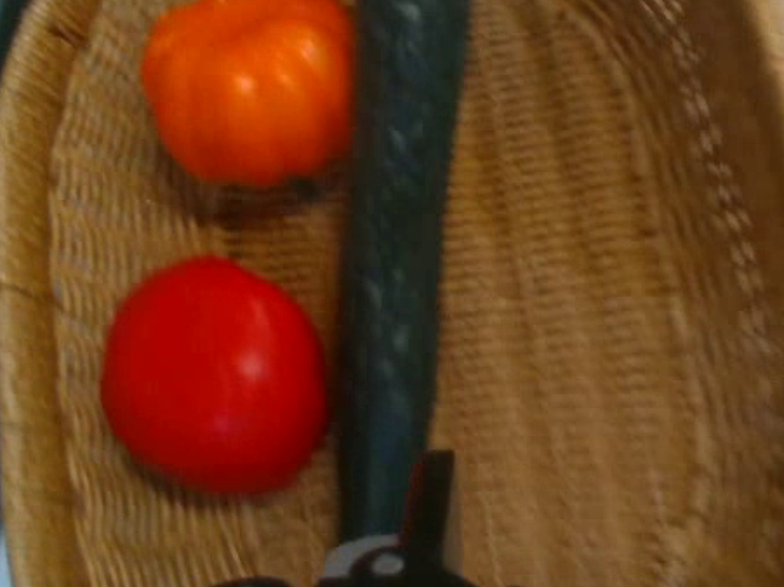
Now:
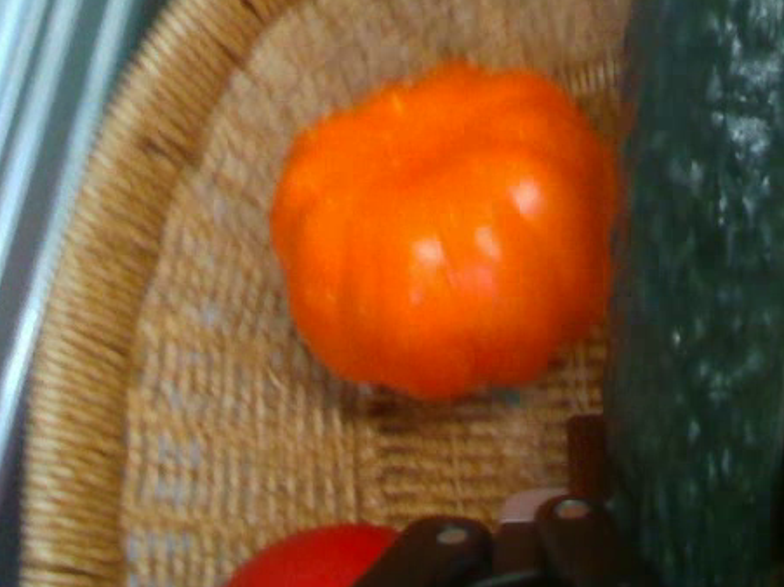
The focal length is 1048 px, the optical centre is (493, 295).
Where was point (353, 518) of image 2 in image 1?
hidden
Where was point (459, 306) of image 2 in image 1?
[266, 113]
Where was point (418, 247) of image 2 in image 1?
[238, 80]
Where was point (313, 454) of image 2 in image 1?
[177, 248]
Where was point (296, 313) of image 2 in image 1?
[162, 128]
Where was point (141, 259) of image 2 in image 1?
[53, 107]
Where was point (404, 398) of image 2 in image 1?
[238, 209]
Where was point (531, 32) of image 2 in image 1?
out of view
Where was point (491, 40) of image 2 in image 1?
out of view
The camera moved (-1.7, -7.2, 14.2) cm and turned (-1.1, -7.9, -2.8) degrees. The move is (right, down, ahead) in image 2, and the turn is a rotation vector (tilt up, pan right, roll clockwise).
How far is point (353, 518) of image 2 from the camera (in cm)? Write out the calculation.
In image 1: hidden, so can't triangulate
Depth by eye ≈ 26.8 cm
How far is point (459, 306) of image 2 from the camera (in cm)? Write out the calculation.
In image 1: (266, 113)
Lens distortion: small
Without the rotation = (266, 113) rotated by (1.1, 7.9, 2.8) degrees = (423, 89)
Disparity in y = 89 − 306 = -217 px
Pixels from centre = 89 − 295 = -206 px
Depth = (focal length × move down − pixels from centre × move ahead) ÷ disparity = (1048 × (-7.2) − (-206) × 14.2) ÷ (-217) = (-7545.6 − (-2925.2)) ÷ (-217) = -4620.4 ÷ (-217) = 21.3 cm
